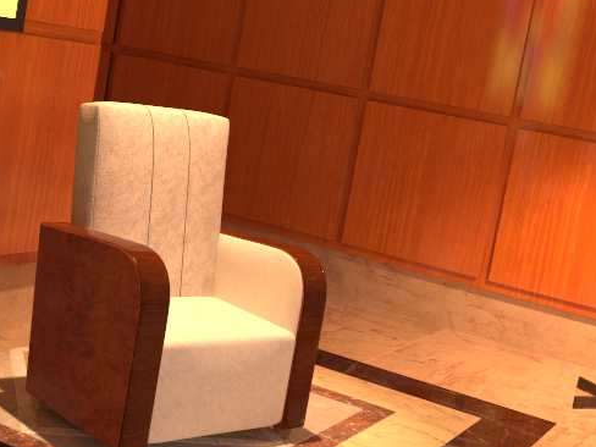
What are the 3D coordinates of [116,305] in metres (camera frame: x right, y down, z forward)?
(-0.51, 0.23, 3.02)

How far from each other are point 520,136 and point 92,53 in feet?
7.39

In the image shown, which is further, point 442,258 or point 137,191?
point 442,258

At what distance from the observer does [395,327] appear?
17.3 feet

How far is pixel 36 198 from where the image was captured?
375 centimetres

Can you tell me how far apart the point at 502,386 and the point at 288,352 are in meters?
1.50

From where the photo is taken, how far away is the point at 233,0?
19.2ft

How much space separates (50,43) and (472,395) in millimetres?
2133

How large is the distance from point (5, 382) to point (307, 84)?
2701 mm

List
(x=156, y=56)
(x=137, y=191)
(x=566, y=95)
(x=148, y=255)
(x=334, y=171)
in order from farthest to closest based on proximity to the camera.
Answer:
(x=156, y=56) → (x=334, y=171) → (x=566, y=95) → (x=137, y=191) → (x=148, y=255)

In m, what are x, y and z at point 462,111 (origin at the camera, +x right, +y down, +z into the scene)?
(0.81, -0.55, 5.33)

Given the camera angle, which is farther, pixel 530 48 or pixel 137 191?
pixel 530 48

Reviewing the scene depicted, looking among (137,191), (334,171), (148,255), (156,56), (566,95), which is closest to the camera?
(148,255)

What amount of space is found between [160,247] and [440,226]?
2250 millimetres

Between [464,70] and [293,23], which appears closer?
[464,70]

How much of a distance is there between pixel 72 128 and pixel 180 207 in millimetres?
620

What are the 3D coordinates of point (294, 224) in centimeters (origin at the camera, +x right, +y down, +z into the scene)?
(-2, 0, 576)

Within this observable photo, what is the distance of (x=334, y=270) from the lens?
5730mm

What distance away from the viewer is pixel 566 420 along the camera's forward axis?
4.24m

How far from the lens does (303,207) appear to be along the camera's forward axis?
226 inches

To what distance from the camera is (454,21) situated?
17.4 ft

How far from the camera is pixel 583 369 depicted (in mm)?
5111

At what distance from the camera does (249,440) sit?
342cm
